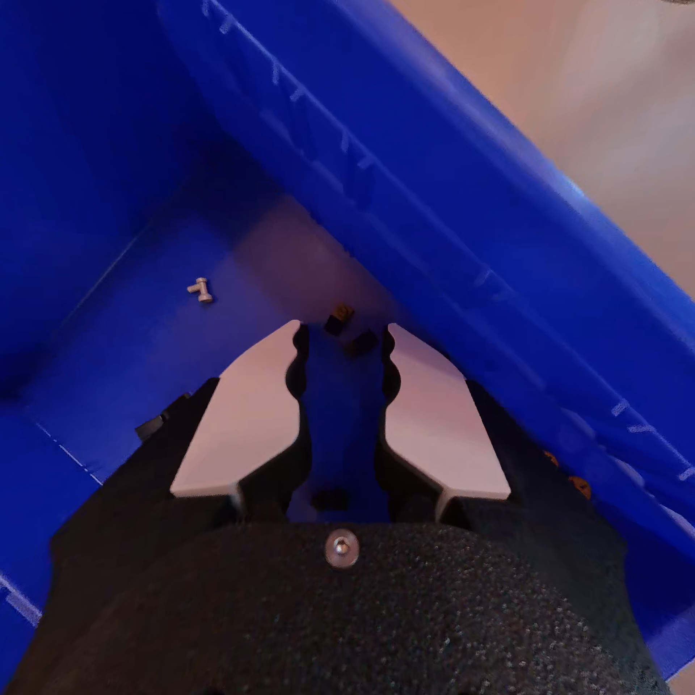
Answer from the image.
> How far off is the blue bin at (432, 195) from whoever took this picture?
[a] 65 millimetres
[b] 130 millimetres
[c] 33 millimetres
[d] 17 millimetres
[a] 65 millimetres
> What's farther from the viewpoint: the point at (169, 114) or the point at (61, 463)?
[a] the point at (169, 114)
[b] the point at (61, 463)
[b] the point at (61, 463)
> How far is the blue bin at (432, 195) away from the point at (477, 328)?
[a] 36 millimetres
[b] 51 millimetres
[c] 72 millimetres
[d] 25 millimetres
[b] 51 millimetres
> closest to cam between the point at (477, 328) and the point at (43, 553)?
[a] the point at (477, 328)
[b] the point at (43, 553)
[a] the point at (477, 328)
